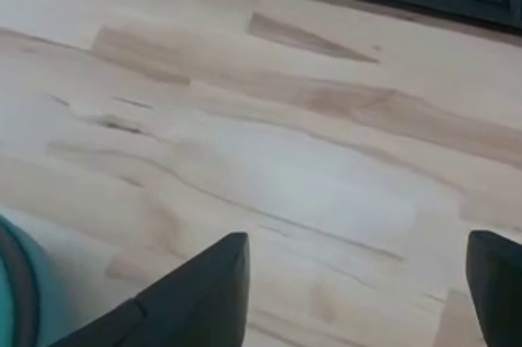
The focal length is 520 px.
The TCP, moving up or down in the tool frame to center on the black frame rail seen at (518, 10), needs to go 3.0 centimetres up.
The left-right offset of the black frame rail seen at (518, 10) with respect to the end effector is 12.7 centimetres to the right.
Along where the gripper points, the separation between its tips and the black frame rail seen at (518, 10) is 25.9 centimetres.
